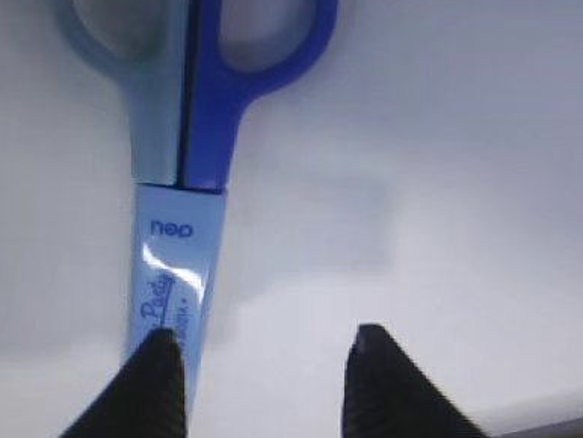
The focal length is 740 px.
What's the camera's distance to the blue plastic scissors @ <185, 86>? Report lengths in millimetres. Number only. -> 143
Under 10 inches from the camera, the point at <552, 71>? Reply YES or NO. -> YES
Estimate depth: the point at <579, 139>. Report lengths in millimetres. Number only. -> 151
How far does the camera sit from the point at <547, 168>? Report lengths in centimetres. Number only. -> 15
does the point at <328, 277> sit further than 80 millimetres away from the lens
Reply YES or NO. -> YES
